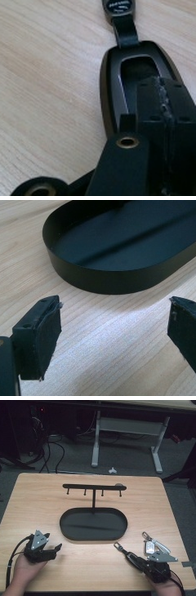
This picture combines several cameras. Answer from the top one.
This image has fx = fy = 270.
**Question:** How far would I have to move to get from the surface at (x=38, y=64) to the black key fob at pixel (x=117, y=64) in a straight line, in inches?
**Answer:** The estimated distance from the black key fob at pixel (x=117, y=64) to the surface at (x=38, y=64) is 2.2 inches.

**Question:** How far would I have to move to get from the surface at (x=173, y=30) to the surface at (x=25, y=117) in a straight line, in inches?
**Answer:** The estimated distance from the surface at (x=25, y=117) to the surface at (x=173, y=30) is 3.9 inches.

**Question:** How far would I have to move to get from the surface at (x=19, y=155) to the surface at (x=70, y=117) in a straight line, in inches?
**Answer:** The estimated distance from the surface at (x=70, y=117) to the surface at (x=19, y=155) is 1.2 inches.

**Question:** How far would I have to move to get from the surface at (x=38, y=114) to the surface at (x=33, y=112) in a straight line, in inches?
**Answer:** The estimated distance from the surface at (x=33, y=112) to the surface at (x=38, y=114) is 0.1 inches.

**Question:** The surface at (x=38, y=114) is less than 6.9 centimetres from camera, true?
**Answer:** nope

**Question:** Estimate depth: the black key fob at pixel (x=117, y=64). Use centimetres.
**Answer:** Measured from the camera, the black key fob at pixel (x=117, y=64) is 12.6 centimetres away.

